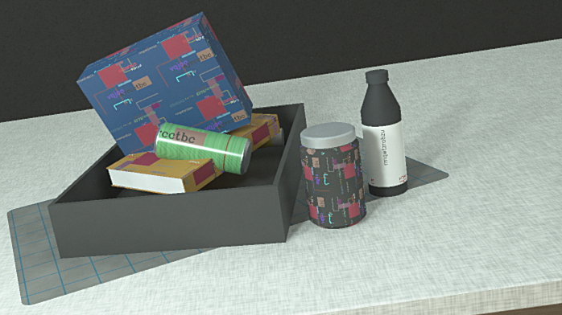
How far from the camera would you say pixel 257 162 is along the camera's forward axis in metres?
1.168

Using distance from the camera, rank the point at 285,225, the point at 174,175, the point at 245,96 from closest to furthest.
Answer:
the point at 285,225
the point at 174,175
the point at 245,96

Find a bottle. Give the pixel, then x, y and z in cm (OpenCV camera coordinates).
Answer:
[383,137], at (13.6, -2.6, 93.2)

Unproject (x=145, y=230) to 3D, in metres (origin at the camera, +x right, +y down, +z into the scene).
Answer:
(-0.172, 0.092, 0.881)

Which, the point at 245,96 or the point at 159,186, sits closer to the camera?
the point at 159,186

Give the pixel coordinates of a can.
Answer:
(203,147)

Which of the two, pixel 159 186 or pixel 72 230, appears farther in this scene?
pixel 159 186

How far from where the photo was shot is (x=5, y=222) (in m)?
1.068

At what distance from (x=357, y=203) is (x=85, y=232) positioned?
350 mm

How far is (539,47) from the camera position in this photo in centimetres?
173.4

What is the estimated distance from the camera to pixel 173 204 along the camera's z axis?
34.06 inches

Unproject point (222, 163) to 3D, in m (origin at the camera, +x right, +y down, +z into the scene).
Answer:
(-0.082, 0.009, 0.984)

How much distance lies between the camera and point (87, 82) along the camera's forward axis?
3.280ft

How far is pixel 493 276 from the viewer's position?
2.377 ft

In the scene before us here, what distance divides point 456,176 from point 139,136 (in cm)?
46.6

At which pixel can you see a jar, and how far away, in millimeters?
(332, 175), 854 millimeters

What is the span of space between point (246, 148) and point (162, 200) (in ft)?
0.549

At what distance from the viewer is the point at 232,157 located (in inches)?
38.50

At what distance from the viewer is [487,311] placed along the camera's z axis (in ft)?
2.338

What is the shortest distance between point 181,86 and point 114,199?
0.692ft

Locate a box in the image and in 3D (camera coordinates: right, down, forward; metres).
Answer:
[167, 86], at (-0.164, -0.103, 1.001)
